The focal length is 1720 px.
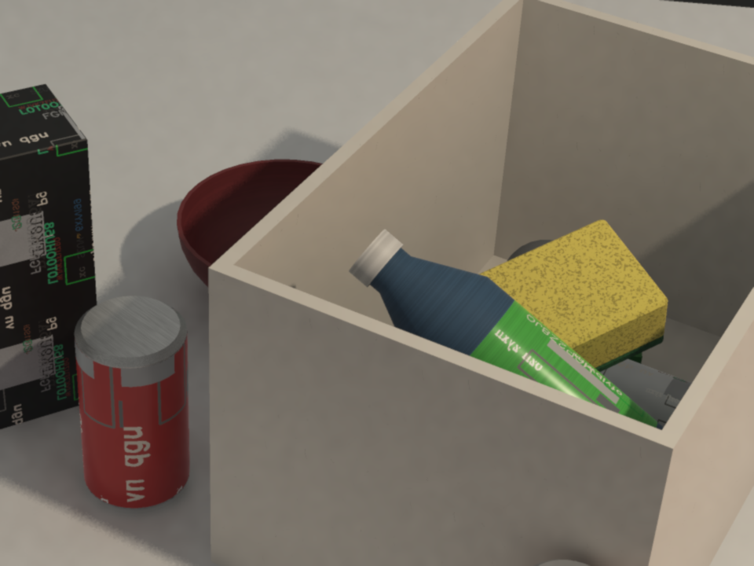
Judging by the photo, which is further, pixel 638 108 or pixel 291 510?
pixel 638 108

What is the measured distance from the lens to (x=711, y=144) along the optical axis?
1.15 metres

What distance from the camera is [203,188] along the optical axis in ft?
4.11

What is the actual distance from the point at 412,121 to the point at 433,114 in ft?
0.10

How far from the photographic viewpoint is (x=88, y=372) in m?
1.00

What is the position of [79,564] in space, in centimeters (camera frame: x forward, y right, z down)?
(102.7, -17.7, 16.7)

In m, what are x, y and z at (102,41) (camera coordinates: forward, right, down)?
(1.523, -0.243, -0.214)

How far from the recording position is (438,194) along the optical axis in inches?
45.05

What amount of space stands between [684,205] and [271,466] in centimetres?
38.5

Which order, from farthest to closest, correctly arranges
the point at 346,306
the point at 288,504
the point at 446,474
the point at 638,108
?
1. the point at 638,108
2. the point at 346,306
3. the point at 288,504
4. the point at 446,474

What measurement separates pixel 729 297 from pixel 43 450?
0.48m

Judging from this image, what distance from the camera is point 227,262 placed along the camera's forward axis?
2.973ft

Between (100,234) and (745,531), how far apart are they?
20.62 inches

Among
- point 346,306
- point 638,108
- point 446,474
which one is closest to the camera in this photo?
point 446,474

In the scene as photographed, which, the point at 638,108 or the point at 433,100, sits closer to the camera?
the point at 433,100

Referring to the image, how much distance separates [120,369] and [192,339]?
20.9cm

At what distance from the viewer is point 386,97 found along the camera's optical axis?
1472 millimetres

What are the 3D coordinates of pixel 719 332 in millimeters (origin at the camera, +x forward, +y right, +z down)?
(1227, 244, 35)

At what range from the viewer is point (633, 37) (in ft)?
3.73

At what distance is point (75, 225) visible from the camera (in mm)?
1053

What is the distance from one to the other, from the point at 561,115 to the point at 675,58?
101 millimetres

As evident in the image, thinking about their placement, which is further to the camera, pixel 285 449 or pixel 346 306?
pixel 346 306

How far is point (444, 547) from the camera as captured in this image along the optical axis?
36.37 inches
